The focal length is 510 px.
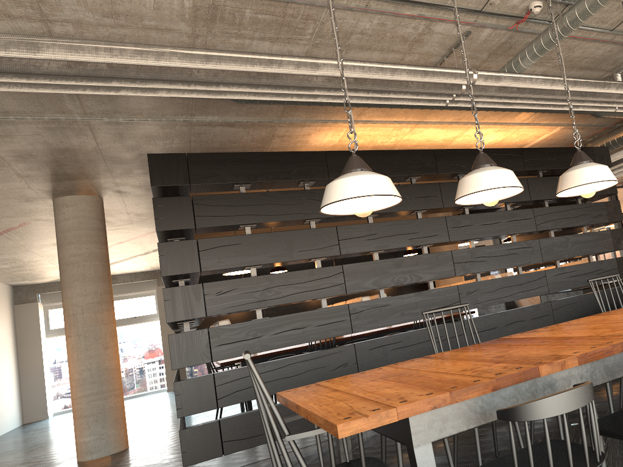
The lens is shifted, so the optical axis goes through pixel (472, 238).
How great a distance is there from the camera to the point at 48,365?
1206 centimetres

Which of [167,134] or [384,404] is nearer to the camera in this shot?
[384,404]

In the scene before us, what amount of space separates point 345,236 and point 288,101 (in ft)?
4.98

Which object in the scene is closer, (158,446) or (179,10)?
(179,10)

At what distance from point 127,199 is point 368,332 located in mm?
4151

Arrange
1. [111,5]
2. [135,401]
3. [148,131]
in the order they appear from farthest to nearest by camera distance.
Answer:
[135,401] → [148,131] → [111,5]

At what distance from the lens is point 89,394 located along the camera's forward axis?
5.85 m

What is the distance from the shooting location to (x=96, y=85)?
3.04 metres

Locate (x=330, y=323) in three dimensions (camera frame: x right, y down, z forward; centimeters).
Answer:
(-134, 81, 479)

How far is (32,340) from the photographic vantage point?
11602 mm

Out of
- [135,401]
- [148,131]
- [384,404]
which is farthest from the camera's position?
[135,401]

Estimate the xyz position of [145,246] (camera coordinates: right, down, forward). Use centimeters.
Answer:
(-636, 16, 984)

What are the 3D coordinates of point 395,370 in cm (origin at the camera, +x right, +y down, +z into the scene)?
(-37, 65, 248)

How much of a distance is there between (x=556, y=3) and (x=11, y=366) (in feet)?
44.3

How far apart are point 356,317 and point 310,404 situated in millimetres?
3025

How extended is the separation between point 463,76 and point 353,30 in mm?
865

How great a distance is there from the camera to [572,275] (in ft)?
20.8

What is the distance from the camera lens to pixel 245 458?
430cm

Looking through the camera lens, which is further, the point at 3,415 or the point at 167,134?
the point at 3,415

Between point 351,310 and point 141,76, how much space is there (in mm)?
2647

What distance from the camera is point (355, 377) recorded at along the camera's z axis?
2.49 metres

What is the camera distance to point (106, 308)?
6129mm

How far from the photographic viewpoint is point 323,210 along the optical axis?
2.24m
